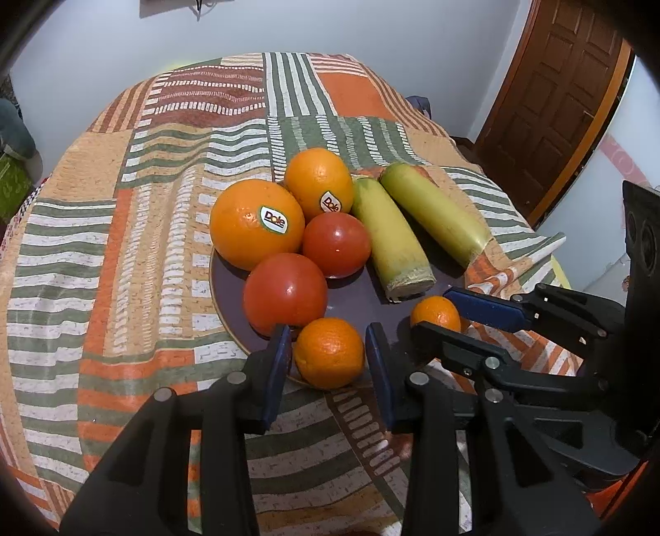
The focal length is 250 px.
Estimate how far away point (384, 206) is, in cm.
18.9
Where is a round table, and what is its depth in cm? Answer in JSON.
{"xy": [124, 206], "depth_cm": 19.9}
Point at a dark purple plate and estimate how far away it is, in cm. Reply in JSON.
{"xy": [363, 297], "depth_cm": 17.9}
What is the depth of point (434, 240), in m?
0.20
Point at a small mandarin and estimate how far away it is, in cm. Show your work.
Pixel: (329, 353)
Opposite edges: (296, 367), (362, 340)
Apparent size = sqrt((362 - 296)**2 + (367 - 340)**2) = 71 px
True size ~ 3.3 cm
Distance from the camera = focal length * true size / apparent size = 250 * 3.3 / 71 = 11.6 cm
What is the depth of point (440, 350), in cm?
11.2
